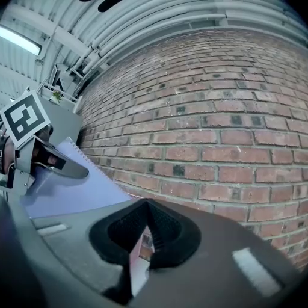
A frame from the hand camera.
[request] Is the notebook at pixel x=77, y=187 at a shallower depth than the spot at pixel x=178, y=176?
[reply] yes
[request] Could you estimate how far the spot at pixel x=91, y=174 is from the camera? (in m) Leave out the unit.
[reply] 0.179
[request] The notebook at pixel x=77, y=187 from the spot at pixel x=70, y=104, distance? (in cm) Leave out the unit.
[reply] 145.9
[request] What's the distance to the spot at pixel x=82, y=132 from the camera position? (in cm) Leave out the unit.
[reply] 74.6
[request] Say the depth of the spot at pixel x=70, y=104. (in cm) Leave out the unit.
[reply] 87.9
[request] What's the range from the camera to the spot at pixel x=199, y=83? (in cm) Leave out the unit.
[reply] 32.3
